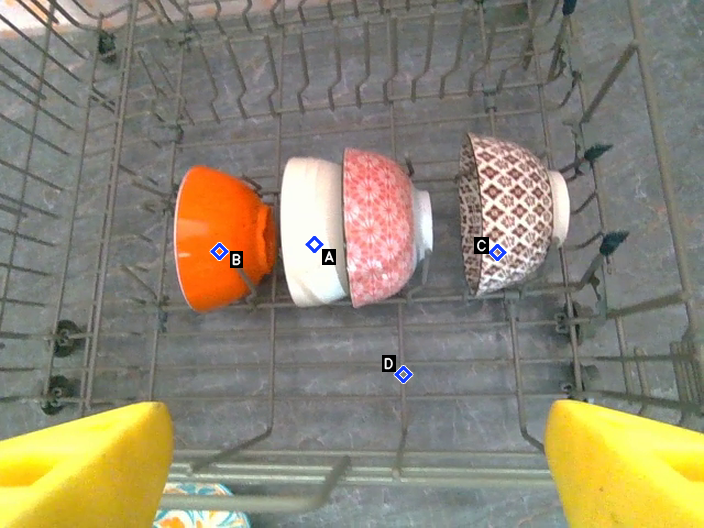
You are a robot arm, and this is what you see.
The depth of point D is 36.8 centimeters.
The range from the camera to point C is 26.2 centimeters.
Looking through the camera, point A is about 28.0 centimeters away.
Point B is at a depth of 30.4 centimeters.
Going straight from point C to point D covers 15.4 centimeters.
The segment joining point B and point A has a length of 7.3 centimeters.
